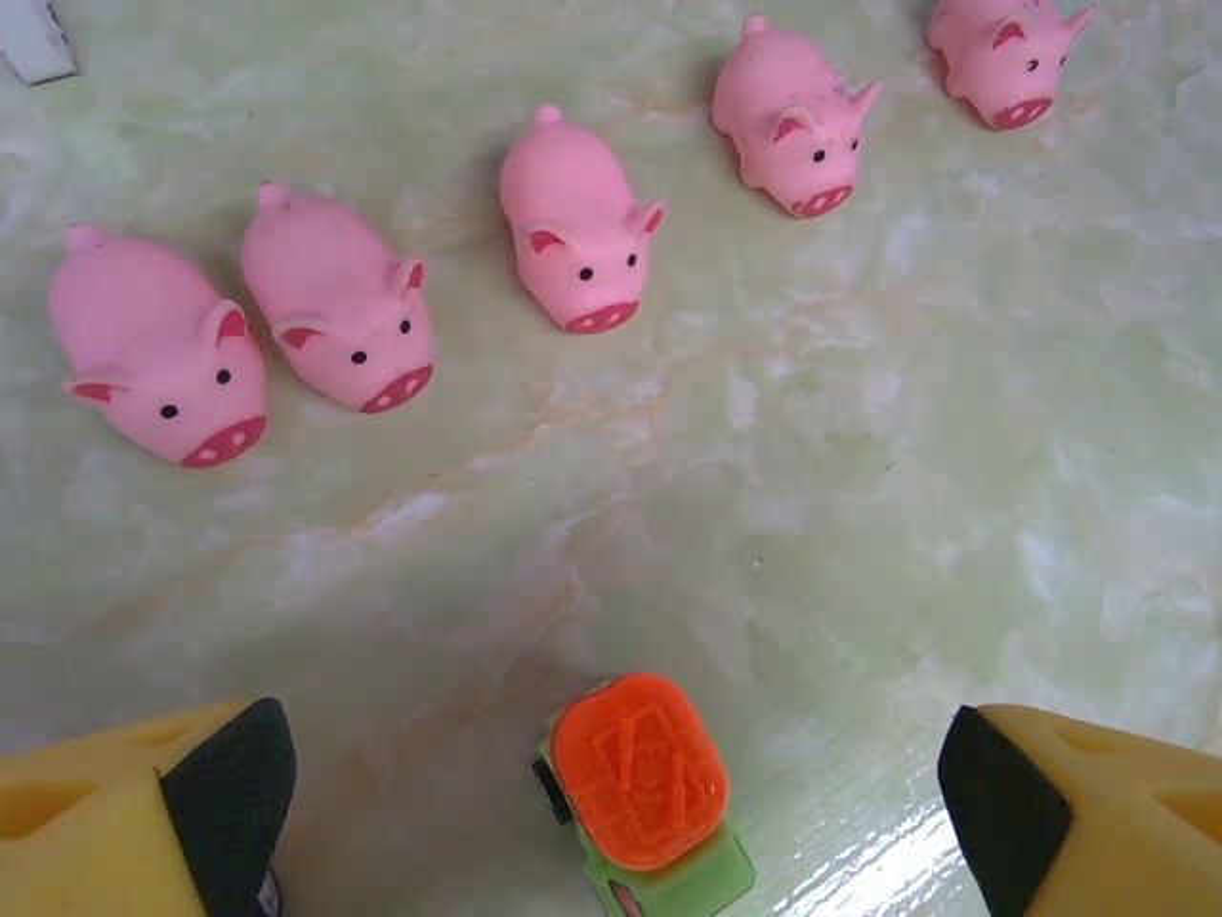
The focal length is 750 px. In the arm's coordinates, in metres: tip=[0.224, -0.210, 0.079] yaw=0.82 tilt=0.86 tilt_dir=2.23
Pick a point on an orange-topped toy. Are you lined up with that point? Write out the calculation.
Orange-topped toy: pixel (631, 765)
Where the gripper would land if lowered vertically: (583, 698)
Offset right in the image: about 0.007 m
Offset up in the image: about -0.009 m
Image right, in the arm's axes = (cos(yaw), sin(yaw)) = (cos(0.82), sin(0.82)) = (0.682, 0.731)
Image up, in the arm's axes = (-sin(yaw), cos(yaw)) = (-0.731, 0.682)
Move = offset right * image right + offset up * image up = 0.007 * (0.682, 0.731) + (-0.009) * (-0.731, 0.682) = (0.011, -0.001) m
Target = tip + move = (0.224, -0.210) + (0.011, -0.001) = (0.235, -0.211) m
Length of the move = sqrt(0.011^2 + (-0.001)^2) = 0.011 m
Lined up (within 0.02 m)? 0.011 < 0.02, so yes
